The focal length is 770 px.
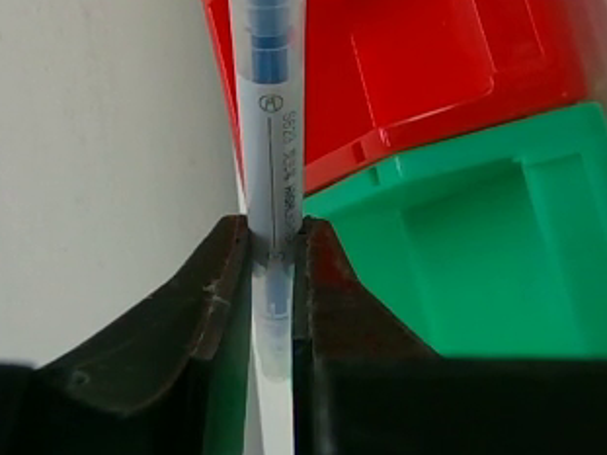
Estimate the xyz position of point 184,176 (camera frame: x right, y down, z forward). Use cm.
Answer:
(-10.5, -4.6, 67.6)

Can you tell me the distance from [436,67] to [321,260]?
0.798 feet

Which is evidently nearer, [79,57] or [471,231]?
[471,231]

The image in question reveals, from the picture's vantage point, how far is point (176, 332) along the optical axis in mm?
92

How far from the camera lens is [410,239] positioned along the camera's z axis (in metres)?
0.39

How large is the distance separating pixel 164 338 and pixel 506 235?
10.08 inches

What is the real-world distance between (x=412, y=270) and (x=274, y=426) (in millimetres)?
303

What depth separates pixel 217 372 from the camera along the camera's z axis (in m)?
0.09

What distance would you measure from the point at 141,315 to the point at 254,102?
3.4cm

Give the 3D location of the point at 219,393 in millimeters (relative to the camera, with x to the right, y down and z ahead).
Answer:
(-10, 20, 94)

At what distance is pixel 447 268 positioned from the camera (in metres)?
0.37

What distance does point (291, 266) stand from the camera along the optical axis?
0.14 meters

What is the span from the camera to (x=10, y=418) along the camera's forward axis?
0.129ft

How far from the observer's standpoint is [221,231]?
0.14 metres

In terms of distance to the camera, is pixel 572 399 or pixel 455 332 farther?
pixel 455 332

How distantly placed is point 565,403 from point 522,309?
30.5 cm

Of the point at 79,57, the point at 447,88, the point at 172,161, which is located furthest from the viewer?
the point at 172,161

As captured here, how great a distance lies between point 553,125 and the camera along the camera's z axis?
238 mm

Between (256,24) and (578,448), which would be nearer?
(578,448)

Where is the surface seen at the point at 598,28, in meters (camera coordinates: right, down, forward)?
(0.103, -0.069, 0.260)

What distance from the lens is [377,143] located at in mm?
255

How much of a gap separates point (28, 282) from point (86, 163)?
11.1 cm

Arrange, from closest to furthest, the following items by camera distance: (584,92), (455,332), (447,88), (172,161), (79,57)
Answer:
(584,92) < (447,88) < (455,332) < (79,57) < (172,161)
